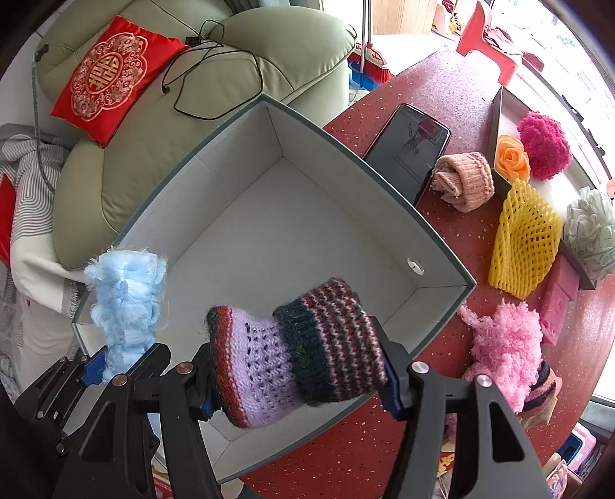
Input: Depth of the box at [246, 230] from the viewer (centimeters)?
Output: about 23.5 centimeters
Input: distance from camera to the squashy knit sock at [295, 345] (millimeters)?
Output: about 80 millimeters
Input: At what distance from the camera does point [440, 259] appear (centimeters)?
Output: about 12.9 centimeters
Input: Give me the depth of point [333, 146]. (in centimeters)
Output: about 14.1 centimeters
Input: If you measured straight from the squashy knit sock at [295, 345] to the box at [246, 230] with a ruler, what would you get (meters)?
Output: about 0.175 meters
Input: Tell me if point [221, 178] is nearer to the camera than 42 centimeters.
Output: yes
